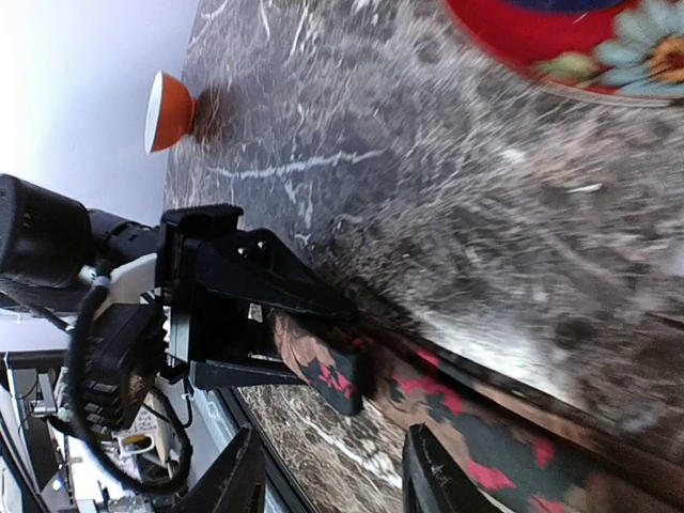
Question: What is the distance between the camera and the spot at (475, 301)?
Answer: about 13.2 cm

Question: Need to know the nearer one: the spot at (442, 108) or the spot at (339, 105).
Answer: the spot at (442, 108)

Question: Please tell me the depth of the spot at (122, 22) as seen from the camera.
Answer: about 48.0 cm

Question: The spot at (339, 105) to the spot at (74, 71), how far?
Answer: about 58.4 cm

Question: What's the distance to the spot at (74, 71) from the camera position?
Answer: about 47.4 cm

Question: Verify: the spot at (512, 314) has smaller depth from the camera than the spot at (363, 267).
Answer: yes

